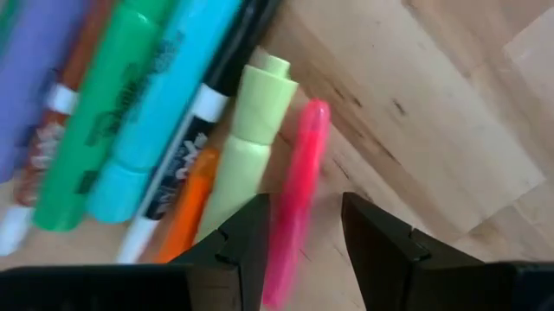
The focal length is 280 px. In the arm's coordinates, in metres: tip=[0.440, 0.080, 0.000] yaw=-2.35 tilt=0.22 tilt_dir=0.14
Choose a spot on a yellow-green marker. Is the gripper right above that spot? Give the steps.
Yellow-green marker: pixel (247, 137)
Going straight down, the gripper lands at: (308, 203)
Offset right in the picture ~ -0.022 m
Offset up in the picture ~ 0.026 m
Picture right, in the arm's axes = (cos(yaw), sin(yaw)) = (cos(-2.35), sin(-2.35)) = (-0.703, -0.711)
Picture up, in the arm's axes = (-sin(yaw), cos(yaw)) = (0.711, -0.703)
Move = offset right * picture right + offset up * picture up = -0.022 * (-0.703, -0.711) + 0.026 * (0.711, -0.703) = (0.034, -0.003) m
Goal = tip + move = (0.440, 0.080) + (0.034, -0.003) = (0.474, 0.077) m
Distance to move = sqrt(0.034**2 + (-0.003)**2) = 0.034 m
Lined up (within 0.02 m)? 0.034 >= 0.02, so no
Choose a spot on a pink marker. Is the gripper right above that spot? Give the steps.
Pink marker: pixel (298, 173)
Going straight down, the gripper lands at: (308, 203)
Offset right in the picture ~ -0.005 m
Offset up in the picture ~ 0.012 m
Picture right, in the arm's axes = (cos(yaw), sin(yaw)) = (cos(-2.35), sin(-2.35)) = (-0.703, -0.711)
Picture up, in the arm's axes = (-sin(yaw), cos(yaw)) = (0.711, -0.703)
Move = offset right * picture right + offset up * picture up = -0.005 * (-0.703, -0.711) + 0.012 * (0.711, -0.703) = (0.012, -0.005) m
Goal = tip + move = (0.440, 0.080) + (0.012, -0.005) = (0.452, 0.075) m
Distance to move = sqrt(0.012**2 + (-0.005)**2) = 0.013 m
Lined up (within 0.02 m)? 0.013 < 0.02, so yes
